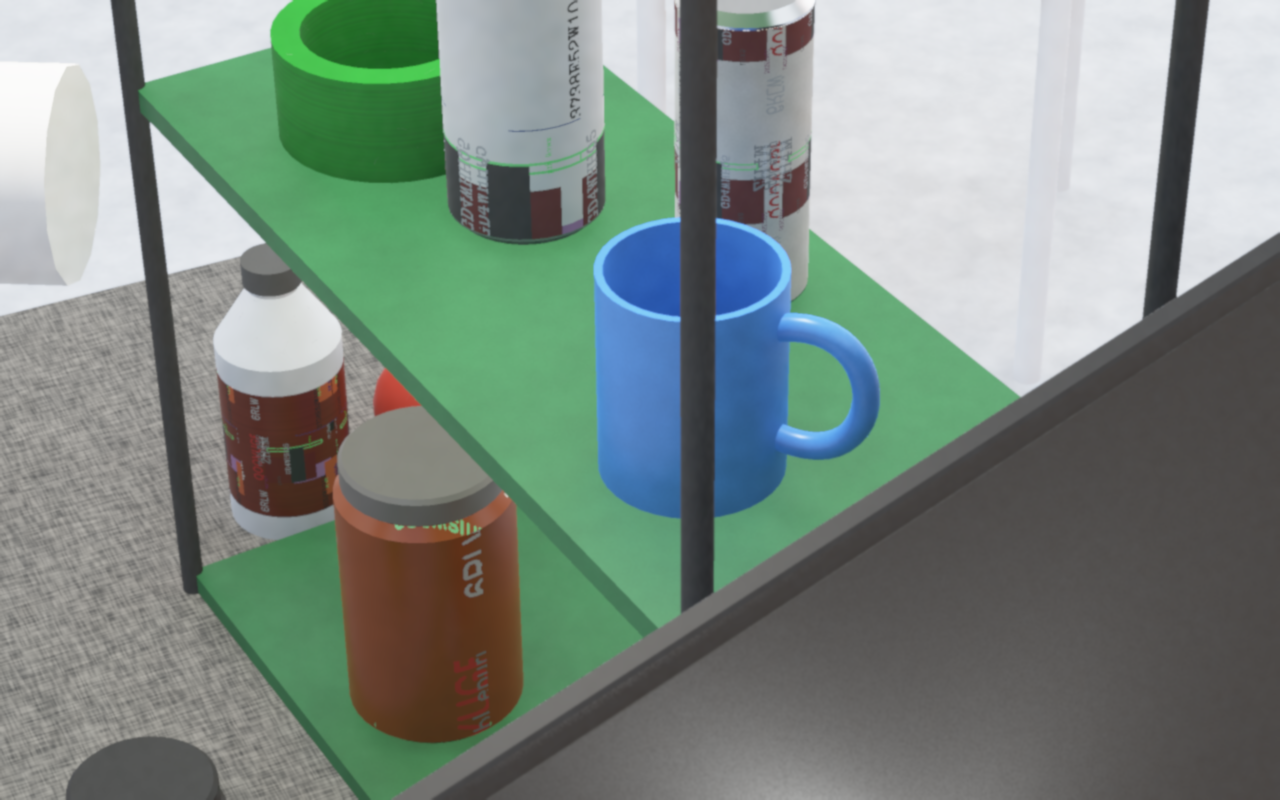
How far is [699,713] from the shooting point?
70.0cm

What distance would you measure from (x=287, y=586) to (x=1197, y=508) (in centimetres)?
71.9

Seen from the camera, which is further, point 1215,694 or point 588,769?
point 1215,694

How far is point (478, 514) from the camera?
131.5 cm

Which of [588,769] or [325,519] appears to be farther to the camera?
[325,519]

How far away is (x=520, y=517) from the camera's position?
1523mm

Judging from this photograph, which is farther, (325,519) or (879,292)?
(325,519)

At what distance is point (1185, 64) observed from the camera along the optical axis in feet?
3.17

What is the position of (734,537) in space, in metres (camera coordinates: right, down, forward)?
(0.034, 0.049, 1.053)

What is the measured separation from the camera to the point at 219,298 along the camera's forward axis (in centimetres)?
171.7

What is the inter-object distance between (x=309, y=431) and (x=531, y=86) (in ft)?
1.22

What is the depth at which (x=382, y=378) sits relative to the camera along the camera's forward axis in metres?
1.56

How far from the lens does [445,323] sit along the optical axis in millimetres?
1169

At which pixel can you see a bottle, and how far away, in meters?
[280, 400], 1.477 meters

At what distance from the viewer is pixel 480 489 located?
51.46 inches

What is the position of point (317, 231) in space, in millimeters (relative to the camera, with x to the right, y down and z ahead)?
(-134, -70, 1227)

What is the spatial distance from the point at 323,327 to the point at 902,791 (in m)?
0.74

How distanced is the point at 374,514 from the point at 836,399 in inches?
10.65
